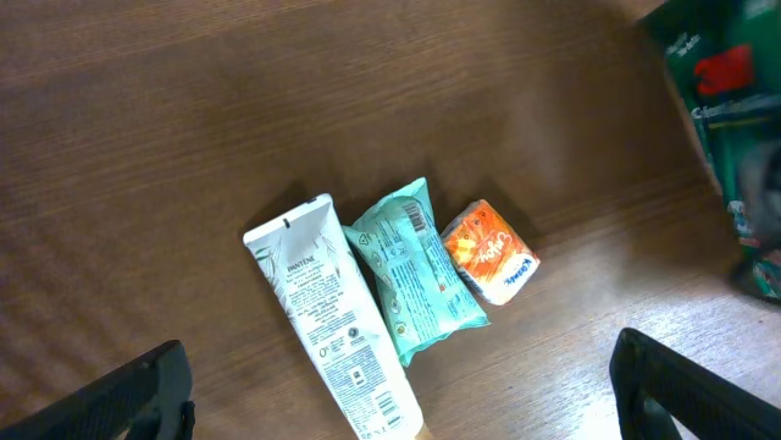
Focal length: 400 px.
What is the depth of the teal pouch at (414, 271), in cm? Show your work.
True size ≈ 5.5 cm
Endpoints: (377, 288), (447, 257)
Size in the image = √((447 - 377)² + (288 - 257)²) = 77 px
Depth = focal length × true size / size in the image = 400 × 5.5 / 77 = 28.6 cm
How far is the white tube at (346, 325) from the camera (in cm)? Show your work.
True size ≈ 5.7 cm
Endpoints: (304, 347), (377, 311)
Size in the image = √((377 - 304)² + (347 - 311)²) = 81 px
Depth = focal length × true size / size in the image = 400 × 5.7 / 81 = 28.1 cm
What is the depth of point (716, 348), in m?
0.381
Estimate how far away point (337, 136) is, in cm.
32.6
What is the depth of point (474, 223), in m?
0.298
